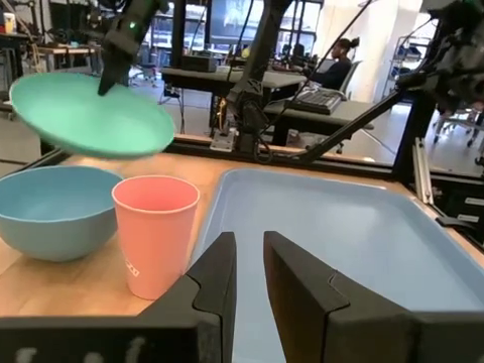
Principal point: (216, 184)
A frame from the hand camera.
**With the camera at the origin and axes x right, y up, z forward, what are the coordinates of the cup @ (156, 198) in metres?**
(-0.063, -0.014, 0.345)

